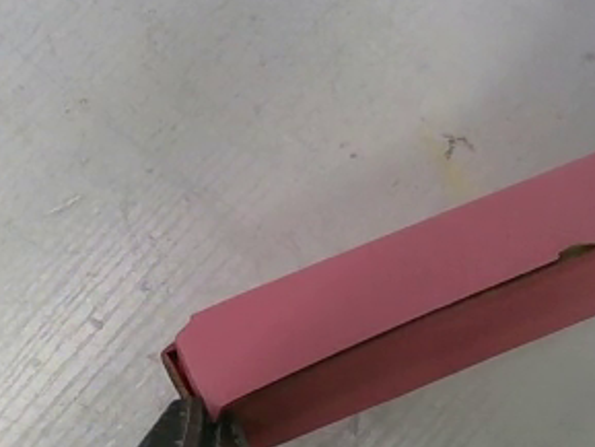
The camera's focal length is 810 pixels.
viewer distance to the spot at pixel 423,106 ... 24 cm.
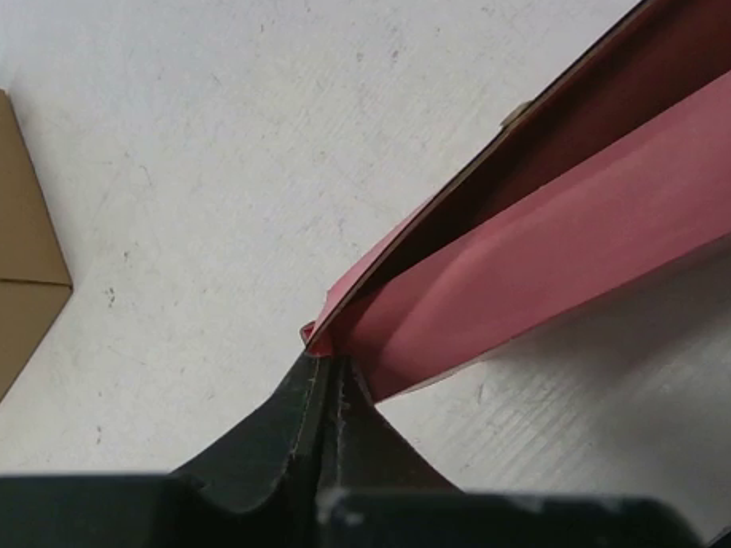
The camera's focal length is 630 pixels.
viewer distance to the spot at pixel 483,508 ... 3 cm.
